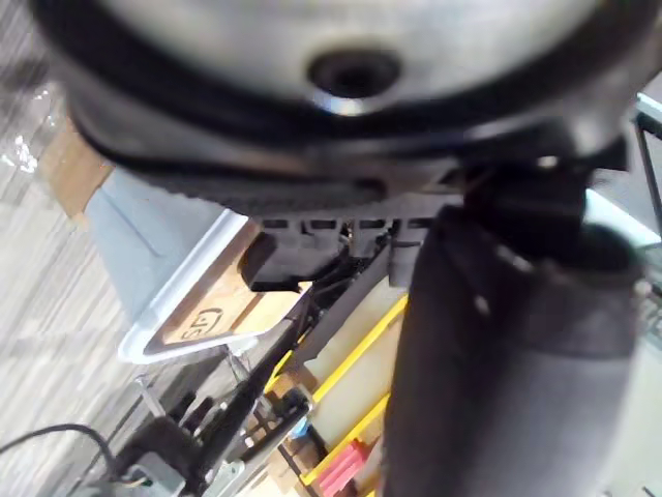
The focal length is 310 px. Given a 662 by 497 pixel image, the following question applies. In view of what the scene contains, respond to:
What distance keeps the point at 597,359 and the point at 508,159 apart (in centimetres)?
3.2

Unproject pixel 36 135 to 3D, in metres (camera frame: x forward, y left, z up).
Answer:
(0.571, 0.578, 0.250)

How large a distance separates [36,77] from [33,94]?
3.2cm

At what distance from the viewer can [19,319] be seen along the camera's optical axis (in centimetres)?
100.1

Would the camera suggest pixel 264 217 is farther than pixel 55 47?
Yes

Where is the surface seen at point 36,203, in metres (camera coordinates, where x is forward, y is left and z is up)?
(0.791, 0.794, 0.167)

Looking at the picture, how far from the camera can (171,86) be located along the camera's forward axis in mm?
45

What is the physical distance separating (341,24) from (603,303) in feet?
0.166

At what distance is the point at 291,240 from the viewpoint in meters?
0.106

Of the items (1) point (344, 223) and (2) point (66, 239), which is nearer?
(1) point (344, 223)

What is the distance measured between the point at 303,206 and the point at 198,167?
0.073ft

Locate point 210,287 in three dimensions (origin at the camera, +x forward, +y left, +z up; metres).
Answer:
(0.435, 0.188, -0.028)

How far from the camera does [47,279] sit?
97.8cm

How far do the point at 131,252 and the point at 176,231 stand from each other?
0.091 meters

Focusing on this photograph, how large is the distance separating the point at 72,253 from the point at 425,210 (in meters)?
1.268

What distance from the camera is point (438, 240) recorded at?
5.5 cm

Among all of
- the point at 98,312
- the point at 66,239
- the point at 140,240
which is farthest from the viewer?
the point at 98,312

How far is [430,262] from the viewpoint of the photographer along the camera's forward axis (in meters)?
0.056

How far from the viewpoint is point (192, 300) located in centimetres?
43.1

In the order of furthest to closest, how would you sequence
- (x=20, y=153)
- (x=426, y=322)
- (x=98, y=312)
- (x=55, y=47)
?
1. (x=98, y=312)
2. (x=20, y=153)
3. (x=426, y=322)
4. (x=55, y=47)

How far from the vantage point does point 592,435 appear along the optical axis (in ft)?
0.157

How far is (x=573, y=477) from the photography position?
0.050m

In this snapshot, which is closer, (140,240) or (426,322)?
(426,322)
